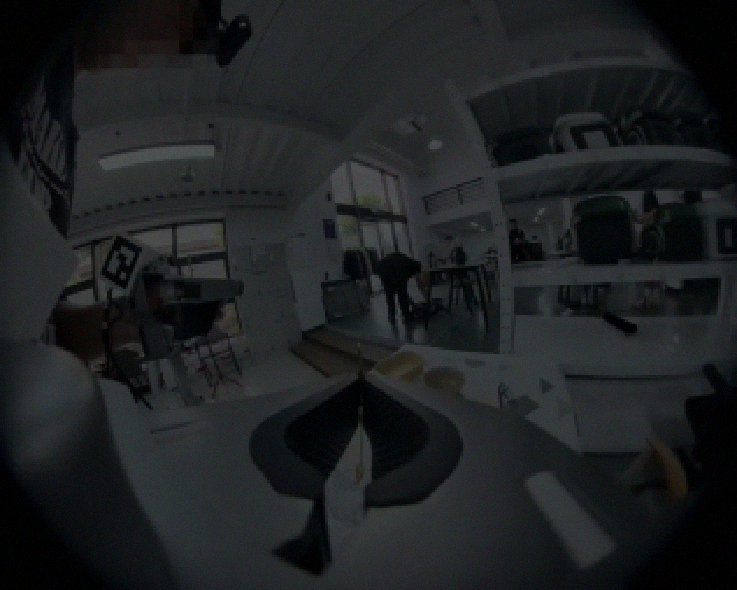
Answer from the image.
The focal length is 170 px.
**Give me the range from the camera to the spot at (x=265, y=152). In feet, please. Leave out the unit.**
5

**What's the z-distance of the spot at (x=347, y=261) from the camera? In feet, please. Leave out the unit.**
13

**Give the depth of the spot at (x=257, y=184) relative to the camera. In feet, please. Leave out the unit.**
8

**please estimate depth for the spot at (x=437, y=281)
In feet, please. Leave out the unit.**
18

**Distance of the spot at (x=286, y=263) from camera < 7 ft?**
no

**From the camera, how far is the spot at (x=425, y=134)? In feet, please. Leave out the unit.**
14

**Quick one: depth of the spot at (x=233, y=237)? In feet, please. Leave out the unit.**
8

